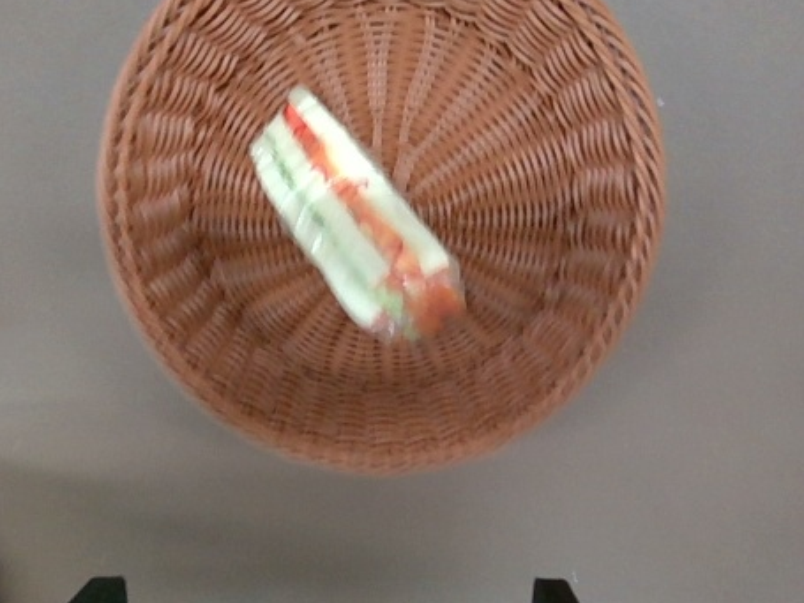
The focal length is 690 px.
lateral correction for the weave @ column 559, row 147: right
